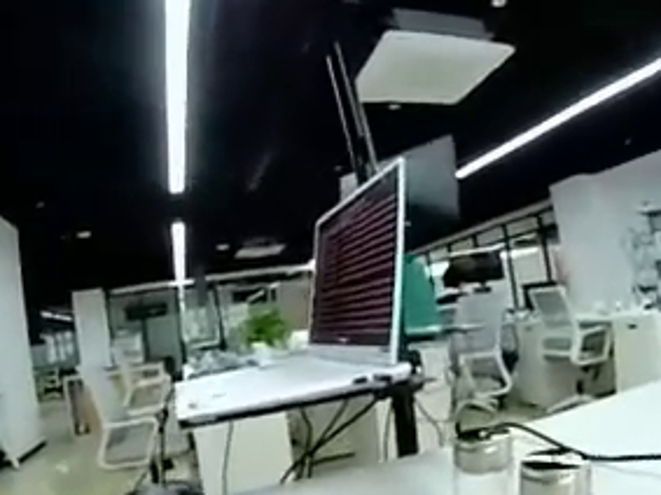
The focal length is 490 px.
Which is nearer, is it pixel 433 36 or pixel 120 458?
pixel 120 458

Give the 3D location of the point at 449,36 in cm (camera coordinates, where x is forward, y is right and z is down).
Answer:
(285.7, 78.5, -136.0)

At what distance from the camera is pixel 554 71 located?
12.085ft

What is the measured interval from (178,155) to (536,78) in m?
3.112

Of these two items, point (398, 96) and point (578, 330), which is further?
point (398, 96)

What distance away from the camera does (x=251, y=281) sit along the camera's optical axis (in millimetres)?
5331

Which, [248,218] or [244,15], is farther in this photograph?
[248,218]

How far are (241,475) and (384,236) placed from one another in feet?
5.263

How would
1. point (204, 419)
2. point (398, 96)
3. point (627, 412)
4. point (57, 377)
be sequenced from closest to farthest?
point (204, 419), point (627, 412), point (398, 96), point (57, 377)

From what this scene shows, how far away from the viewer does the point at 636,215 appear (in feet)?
14.841

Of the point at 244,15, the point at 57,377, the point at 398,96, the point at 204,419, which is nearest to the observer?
the point at 204,419

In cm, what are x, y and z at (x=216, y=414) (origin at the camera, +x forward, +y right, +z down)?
(45.5, -11.2, 16.4)

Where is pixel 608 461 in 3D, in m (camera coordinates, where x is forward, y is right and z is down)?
(0.435, 0.314, 0.204)

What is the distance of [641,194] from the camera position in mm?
4496

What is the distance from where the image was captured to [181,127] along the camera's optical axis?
3.499m

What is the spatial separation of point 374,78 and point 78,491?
11.241 ft

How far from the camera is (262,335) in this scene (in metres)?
3.071

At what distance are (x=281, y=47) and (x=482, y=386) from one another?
8.115 feet

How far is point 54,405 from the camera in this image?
181.76 inches

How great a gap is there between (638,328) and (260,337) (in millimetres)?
2518

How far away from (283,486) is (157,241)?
5258mm

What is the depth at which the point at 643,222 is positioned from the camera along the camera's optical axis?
4.444 metres

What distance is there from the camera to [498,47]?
298.8 centimetres
